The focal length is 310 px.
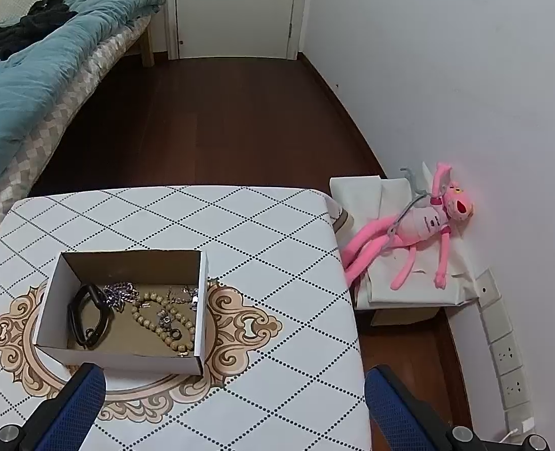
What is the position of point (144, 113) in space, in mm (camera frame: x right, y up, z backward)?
(-648, 596, -1424)

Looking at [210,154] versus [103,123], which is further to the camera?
[103,123]

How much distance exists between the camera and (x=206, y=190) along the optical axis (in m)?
0.484

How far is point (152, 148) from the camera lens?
123.8 cm

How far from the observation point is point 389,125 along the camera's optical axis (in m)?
1.118

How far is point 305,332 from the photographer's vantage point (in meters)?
0.355

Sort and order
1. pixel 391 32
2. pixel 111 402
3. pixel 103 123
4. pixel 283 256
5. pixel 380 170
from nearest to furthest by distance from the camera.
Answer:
pixel 111 402 → pixel 283 256 → pixel 391 32 → pixel 380 170 → pixel 103 123

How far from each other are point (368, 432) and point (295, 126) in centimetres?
138.9

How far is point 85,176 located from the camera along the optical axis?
108.9 cm

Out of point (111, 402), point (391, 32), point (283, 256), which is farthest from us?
point (391, 32)

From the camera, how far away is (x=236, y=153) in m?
1.268

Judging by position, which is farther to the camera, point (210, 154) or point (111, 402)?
point (210, 154)

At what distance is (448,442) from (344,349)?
30.3cm

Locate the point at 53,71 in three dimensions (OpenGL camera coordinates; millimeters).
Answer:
(-551, 437, -589)

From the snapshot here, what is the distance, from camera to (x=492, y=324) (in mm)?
621

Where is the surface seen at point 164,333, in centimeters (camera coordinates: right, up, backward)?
(-12.6, -11.9, -31.9)

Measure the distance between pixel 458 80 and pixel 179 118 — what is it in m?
1.205

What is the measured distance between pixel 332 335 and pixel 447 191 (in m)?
0.579

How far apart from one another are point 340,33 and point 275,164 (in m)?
0.879

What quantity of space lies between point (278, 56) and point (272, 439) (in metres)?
2.353

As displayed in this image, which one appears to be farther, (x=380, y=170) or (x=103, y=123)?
(x=103, y=123)

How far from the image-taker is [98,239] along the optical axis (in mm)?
398

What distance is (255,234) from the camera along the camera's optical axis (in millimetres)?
440
